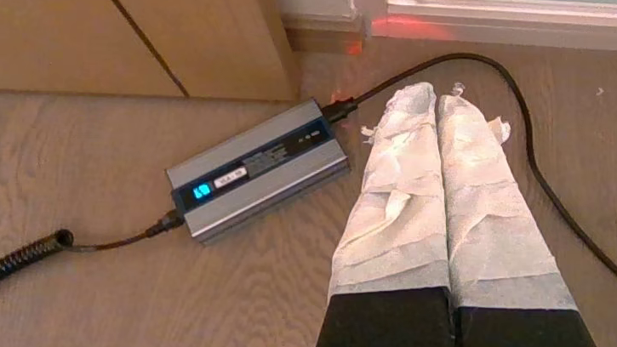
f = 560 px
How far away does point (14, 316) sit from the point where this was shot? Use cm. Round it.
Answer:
About 81 cm.
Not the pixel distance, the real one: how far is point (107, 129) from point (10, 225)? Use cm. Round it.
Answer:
Approximately 19 cm.
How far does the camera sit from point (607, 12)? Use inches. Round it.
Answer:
Approximately 29 in.
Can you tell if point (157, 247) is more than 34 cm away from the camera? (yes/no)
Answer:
yes
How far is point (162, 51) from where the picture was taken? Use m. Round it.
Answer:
Roughly 0.73 m.
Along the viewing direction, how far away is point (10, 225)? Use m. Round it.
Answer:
0.86 m, roughly.
